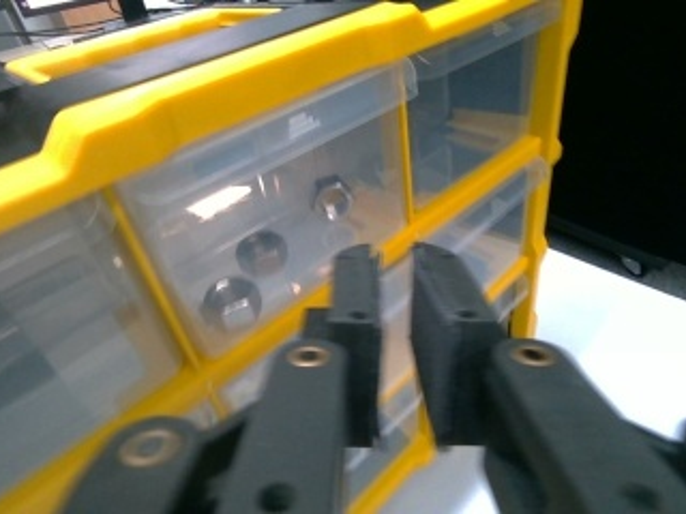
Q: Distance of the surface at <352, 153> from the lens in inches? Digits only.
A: 7.6
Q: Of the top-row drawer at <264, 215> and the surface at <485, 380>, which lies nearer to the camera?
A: surface at <485, 380>
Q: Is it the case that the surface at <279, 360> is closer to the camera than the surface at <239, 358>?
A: Yes
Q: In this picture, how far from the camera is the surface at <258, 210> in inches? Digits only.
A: 6.7
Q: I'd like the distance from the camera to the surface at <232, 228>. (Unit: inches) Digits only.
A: 6.5
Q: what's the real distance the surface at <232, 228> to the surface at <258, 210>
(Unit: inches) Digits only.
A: 0.5
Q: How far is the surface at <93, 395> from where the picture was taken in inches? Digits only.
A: 6.0
